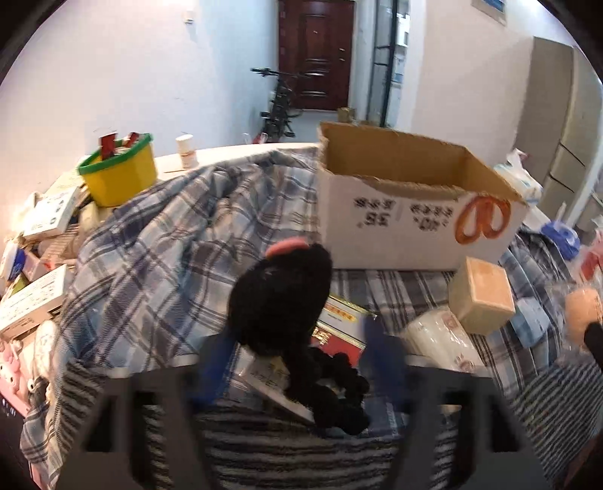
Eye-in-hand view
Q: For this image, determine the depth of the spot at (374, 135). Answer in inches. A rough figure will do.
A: 9
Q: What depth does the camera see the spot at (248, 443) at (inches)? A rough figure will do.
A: 3
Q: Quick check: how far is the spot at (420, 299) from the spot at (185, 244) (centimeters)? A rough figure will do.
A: 22
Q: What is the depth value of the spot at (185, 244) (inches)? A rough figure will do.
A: 8
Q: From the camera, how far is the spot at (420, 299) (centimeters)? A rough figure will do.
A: 19
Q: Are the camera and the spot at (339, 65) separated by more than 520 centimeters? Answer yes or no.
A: No
